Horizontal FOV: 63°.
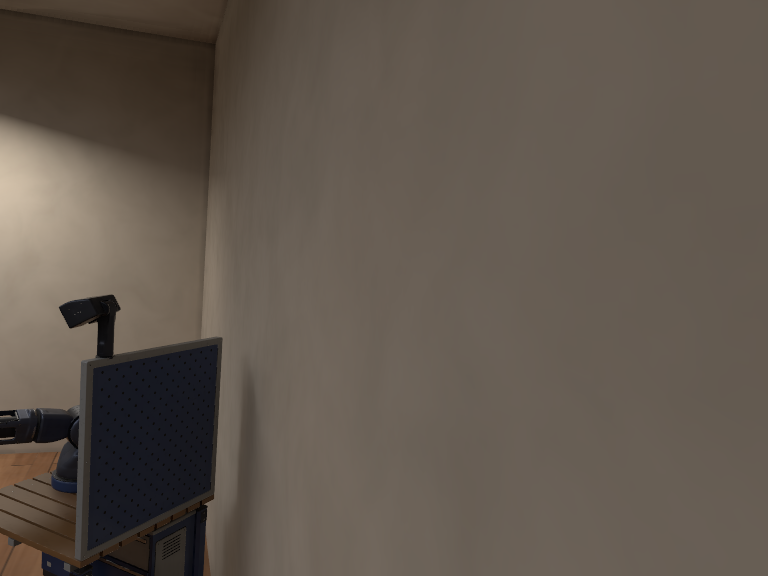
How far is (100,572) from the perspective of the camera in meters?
2.193

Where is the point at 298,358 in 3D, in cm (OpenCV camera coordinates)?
(-18.9, 15.6, 138.6)

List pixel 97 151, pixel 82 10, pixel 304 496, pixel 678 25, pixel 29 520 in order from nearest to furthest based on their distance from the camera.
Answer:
1. pixel 678 25
2. pixel 304 496
3. pixel 29 520
4. pixel 82 10
5. pixel 97 151

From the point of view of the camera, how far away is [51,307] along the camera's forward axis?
15.001 ft

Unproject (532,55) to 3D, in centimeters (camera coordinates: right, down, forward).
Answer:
(12.6, -19.7, 53.0)

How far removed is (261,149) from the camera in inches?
82.40

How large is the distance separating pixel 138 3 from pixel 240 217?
2.203 metres

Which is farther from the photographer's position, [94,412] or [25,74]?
[25,74]

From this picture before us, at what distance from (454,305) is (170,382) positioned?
1599 mm

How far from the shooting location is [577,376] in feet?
1.492

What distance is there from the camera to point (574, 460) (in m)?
0.454

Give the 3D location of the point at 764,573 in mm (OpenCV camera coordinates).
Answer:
(188, 141, 309)

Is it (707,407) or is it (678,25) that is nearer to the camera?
(707,407)

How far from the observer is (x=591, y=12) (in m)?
0.457

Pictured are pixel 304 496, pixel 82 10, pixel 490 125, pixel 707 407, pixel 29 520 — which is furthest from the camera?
pixel 82 10

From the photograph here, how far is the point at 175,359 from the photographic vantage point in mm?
2037

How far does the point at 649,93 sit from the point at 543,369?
216mm

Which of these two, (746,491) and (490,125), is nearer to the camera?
(746,491)

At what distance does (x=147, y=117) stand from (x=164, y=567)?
348.3 centimetres

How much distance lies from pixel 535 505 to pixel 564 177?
0.259m

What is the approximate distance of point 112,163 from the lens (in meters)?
4.594

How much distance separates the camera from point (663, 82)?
38.7 centimetres

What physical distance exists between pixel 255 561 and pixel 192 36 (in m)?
3.930
